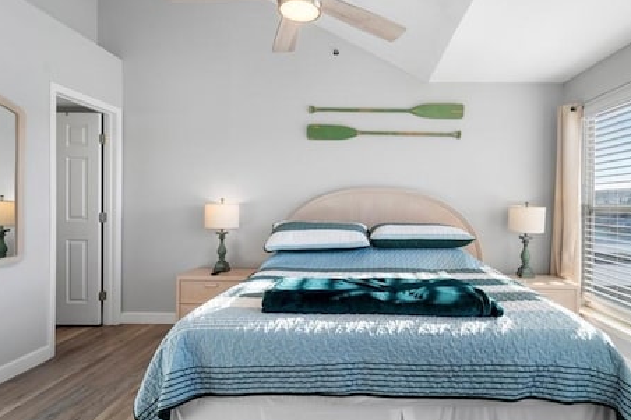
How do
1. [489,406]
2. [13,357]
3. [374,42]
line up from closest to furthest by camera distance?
[489,406]
[13,357]
[374,42]

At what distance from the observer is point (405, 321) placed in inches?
61.9

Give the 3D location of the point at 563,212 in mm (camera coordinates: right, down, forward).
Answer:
(2119, 21, 3174)

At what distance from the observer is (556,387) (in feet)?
4.51

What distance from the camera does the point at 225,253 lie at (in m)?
3.54

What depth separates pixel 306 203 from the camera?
3.55 metres

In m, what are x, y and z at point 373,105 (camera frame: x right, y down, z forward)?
(0.54, -0.95, 3.51)

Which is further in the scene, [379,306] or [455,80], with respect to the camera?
[455,80]

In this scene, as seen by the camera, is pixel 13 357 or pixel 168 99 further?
pixel 168 99

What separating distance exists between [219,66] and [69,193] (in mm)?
1757

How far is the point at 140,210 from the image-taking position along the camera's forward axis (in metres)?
3.75

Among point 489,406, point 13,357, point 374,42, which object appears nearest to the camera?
point 489,406

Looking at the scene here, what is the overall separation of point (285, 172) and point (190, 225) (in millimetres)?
994

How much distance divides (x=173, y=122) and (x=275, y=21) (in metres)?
1.30

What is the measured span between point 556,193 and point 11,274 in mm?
4098

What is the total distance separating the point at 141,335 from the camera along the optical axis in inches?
136

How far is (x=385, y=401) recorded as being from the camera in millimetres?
1499

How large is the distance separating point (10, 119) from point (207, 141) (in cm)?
137

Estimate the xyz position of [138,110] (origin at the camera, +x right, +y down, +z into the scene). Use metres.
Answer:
(-1.58, -0.91, 3.72)

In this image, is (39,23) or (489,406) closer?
(489,406)

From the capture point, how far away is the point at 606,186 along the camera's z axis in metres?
2.87

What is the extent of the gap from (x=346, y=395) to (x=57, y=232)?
131 inches

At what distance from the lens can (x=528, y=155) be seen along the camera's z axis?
3401 mm
